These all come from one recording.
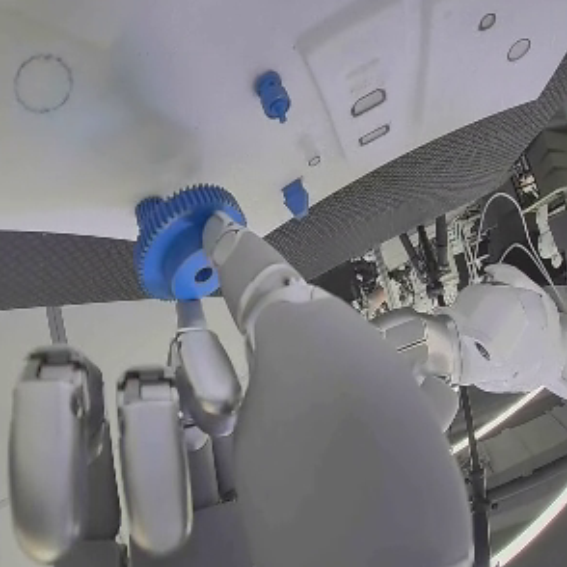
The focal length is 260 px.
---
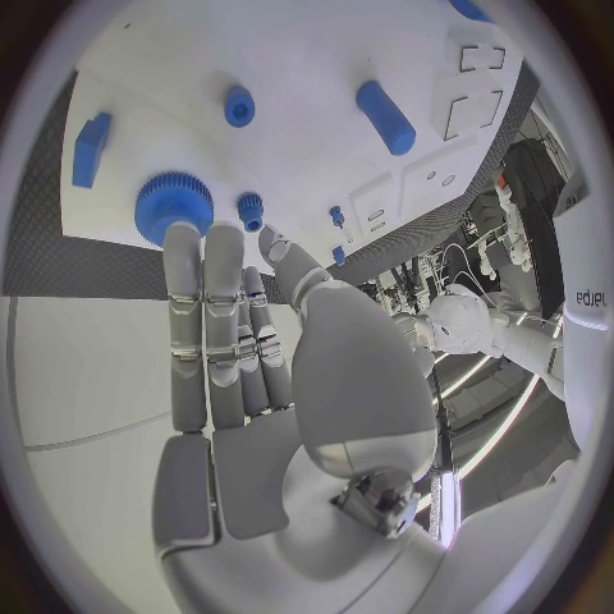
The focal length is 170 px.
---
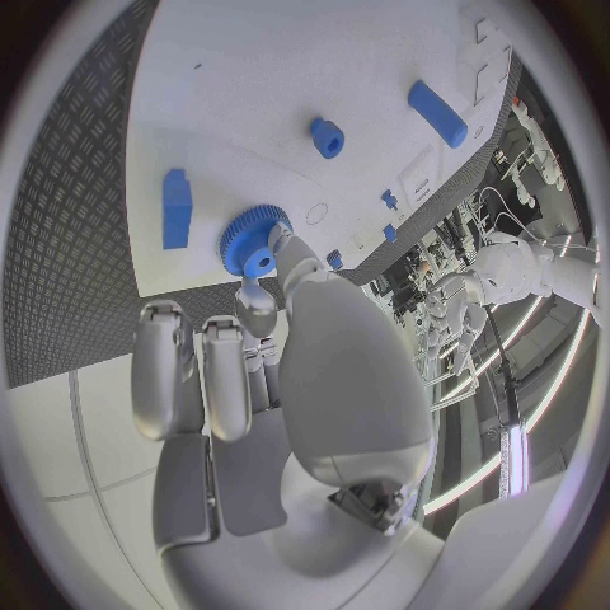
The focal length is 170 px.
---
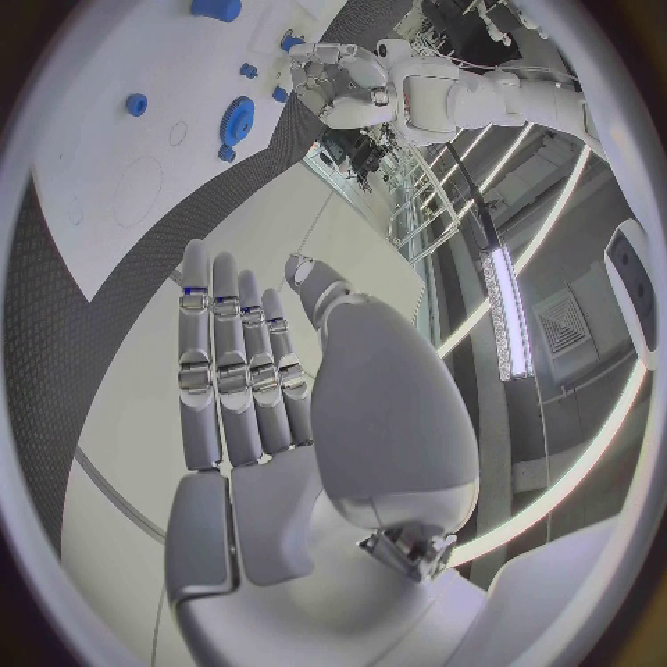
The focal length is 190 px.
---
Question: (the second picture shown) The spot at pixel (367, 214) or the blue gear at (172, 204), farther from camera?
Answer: the spot at pixel (367, 214)

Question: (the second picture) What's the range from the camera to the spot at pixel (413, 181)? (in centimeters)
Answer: 16.1 cm

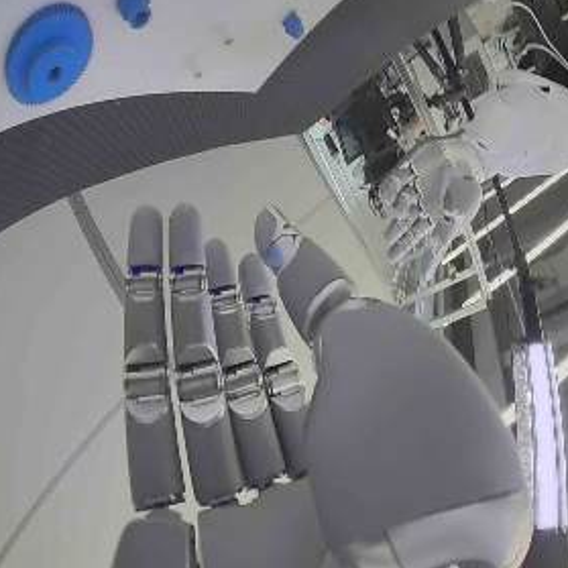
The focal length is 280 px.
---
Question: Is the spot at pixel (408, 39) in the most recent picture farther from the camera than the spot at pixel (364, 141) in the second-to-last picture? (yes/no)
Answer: no

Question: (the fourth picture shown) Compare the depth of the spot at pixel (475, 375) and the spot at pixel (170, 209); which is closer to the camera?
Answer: the spot at pixel (170, 209)

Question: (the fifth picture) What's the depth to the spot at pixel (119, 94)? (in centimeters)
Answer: 21.4 cm

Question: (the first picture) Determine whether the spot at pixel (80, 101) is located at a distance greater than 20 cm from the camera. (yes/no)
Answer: no

